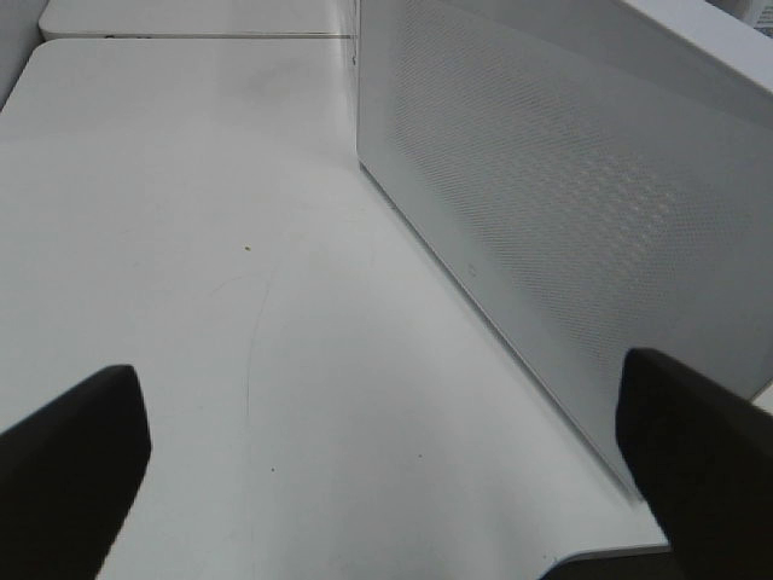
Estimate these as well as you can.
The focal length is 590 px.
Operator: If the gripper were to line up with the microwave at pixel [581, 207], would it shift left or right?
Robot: From what I can see, right.
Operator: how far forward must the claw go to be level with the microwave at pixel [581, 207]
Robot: It's 7.8 inches.
